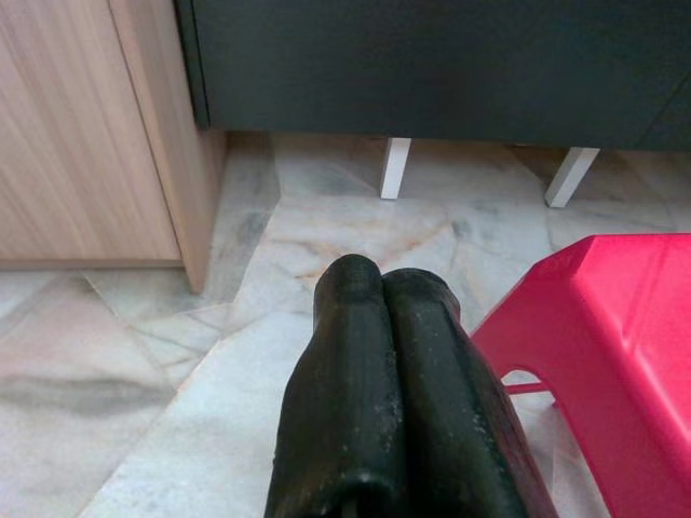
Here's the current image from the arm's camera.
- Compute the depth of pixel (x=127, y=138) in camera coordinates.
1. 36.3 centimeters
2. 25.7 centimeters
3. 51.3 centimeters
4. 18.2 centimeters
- 3
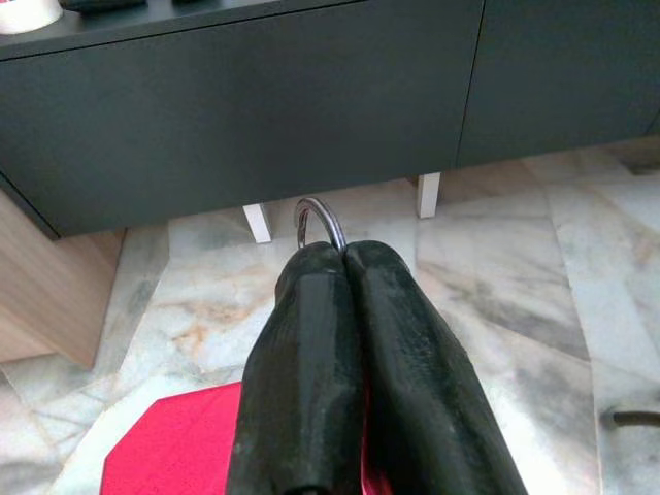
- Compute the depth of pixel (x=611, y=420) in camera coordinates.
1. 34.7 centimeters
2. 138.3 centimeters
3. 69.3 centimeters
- 3
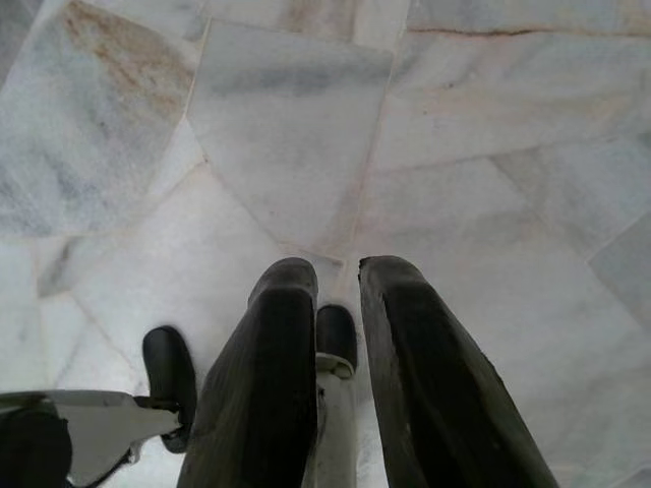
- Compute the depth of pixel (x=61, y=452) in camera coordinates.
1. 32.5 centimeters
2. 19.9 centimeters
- 1
